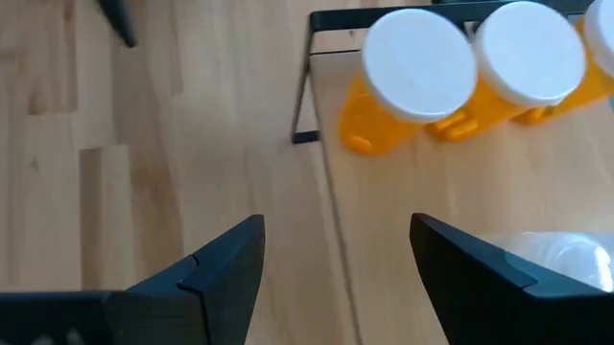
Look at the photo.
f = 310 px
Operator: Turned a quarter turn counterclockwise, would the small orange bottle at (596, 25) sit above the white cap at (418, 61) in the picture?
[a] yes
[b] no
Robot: [a] yes
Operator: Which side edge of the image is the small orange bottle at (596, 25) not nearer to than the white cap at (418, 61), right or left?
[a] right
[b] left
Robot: [b] left
